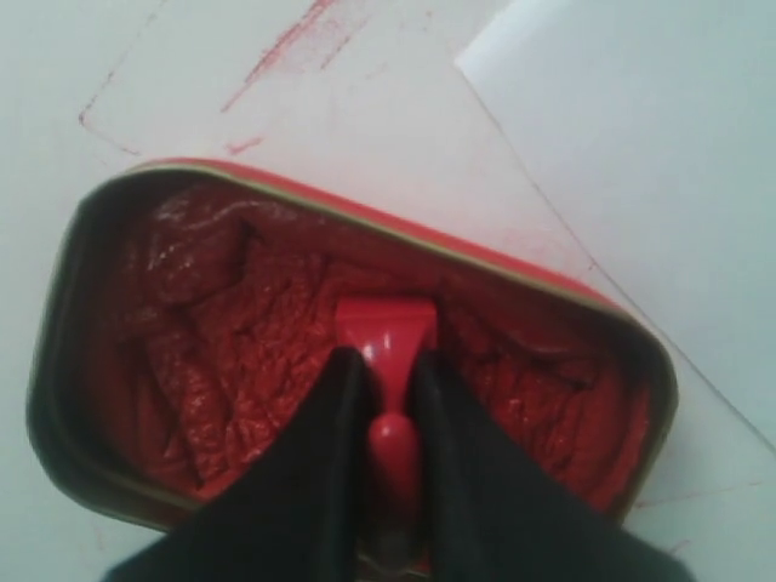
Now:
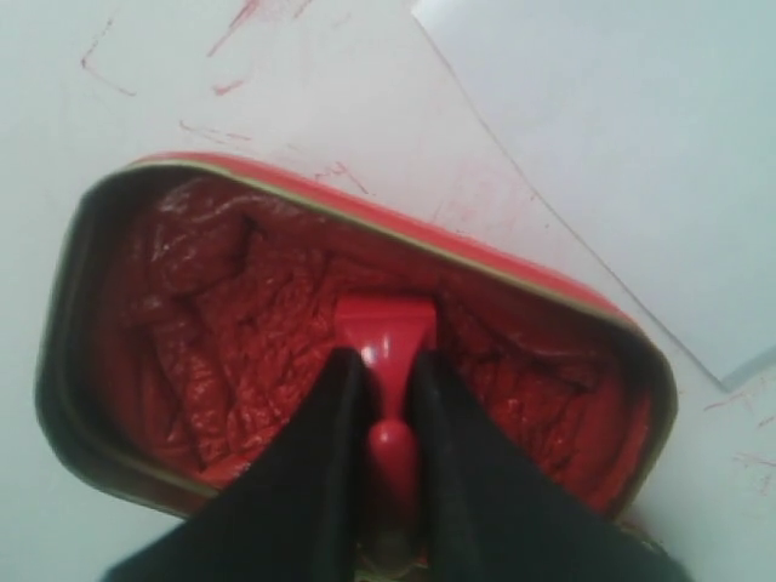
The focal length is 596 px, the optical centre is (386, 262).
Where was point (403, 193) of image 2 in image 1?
[433, 223]
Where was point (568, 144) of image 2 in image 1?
[645, 165]
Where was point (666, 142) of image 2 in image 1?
[771, 164]
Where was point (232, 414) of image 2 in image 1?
moved
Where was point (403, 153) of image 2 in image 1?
[434, 173]
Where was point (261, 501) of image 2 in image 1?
on the gripper
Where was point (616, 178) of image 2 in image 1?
[705, 208]
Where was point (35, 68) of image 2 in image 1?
out of view
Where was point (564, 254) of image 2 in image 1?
[633, 300]
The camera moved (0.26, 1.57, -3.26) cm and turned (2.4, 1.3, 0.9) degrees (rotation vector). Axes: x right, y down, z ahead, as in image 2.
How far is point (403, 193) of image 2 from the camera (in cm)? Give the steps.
Match in image 1: (433, 223)
Lens distortion: small
Corrected for the turn = (433, 223) rotated by (-2.4, -1.3, -0.9) degrees = (419, 247)
Shift in y = 247 - 193 = 54 px
Pixels from centre = 247 - 262 = -15 px
Depth = (focal length · move down - pixels from centre · move ahead) / shift = (596 · 1.57 - (-15) · (-3.26)) / 54 = (935.72 - 48.9) / 54 = 886.82 / 54 = 16.4 cm
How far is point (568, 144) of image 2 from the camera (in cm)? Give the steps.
Match in image 1: (645, 165)
Lens distortion: small
Corrected for the turn = (645, 165) rotated by (-2.4, -1.3, -0.9) degrees = (626, 187)
Shift in x = 626 - 568 = 58 px
Pixels from centre = 626 - 386 = 240 px
Depth = (focal length · move right - pixels from centre · move ahead) / shift = (596 · 0.26 - 240 · (-3.26)) / 58 = (154.96 - (-782.4)) / 58 = 937.36 / 58 = 16.2 cm
